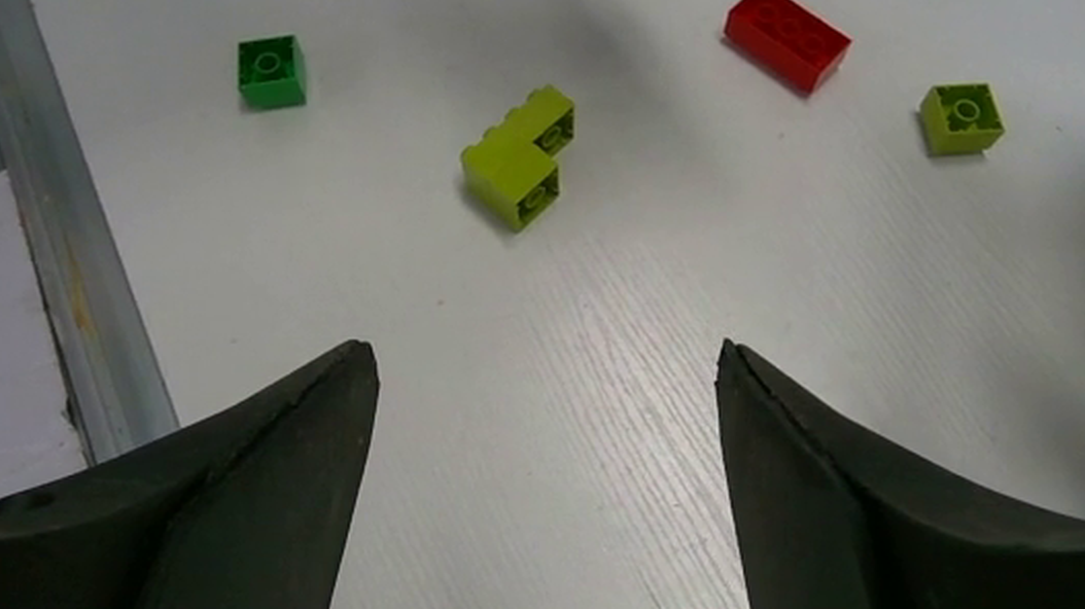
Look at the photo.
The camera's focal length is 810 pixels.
Q1. If you stuck a marker halfway between the red lego at (768,25) and the small dark green cube at (270,60), which side of the marker would the small dark green cube at (270,60) be on, left or right?
A1. Left.

Q2. After a 90-degree clockwise rotation of the image, is the small dark green cube at (270,60) positioned above or below the red lego at (768,25)?
A2. Above.

